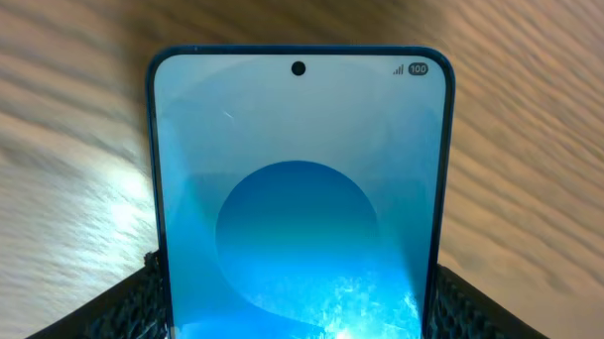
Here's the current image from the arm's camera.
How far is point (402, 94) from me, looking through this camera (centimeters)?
Approx. 7.8 cm.
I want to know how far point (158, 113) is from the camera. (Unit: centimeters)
Approx. 7.7 cm.
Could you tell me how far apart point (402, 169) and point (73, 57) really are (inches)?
Approx. 4.5 in.
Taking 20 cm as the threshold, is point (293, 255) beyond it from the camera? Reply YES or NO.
NO.
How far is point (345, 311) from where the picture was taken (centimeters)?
Approx. 8.9 cm.
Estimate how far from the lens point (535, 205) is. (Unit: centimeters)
Approx. 19.6 cm.
